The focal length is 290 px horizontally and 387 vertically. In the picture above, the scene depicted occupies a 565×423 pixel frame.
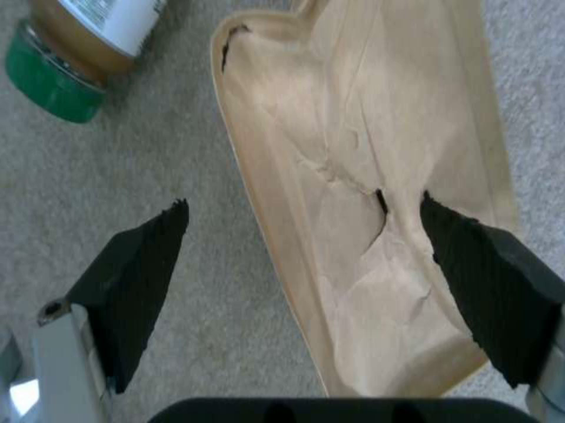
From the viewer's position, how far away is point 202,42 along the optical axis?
16.4 cm

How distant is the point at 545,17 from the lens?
0.523ft

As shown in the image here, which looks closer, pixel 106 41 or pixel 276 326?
pixel 106 41

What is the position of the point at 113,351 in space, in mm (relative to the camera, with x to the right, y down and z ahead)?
(-45, 27, 75)

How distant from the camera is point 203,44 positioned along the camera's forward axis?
165 mm

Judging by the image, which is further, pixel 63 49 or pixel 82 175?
pixel 82 175

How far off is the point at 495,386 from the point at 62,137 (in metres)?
0.294

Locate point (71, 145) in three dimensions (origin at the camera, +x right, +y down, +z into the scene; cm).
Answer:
(-12.8, -3.1, 17.1)

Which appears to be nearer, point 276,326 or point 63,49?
point 63,49

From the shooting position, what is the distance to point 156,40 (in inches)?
6.54

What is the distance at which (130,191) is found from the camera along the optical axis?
17.7 centimetres

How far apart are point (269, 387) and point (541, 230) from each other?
0.185 metres

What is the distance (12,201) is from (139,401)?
12.6cm

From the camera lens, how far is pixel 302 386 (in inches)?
7.37

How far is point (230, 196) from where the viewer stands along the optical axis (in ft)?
0.581

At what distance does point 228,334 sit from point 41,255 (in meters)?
0.126

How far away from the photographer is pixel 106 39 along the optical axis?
0.130m
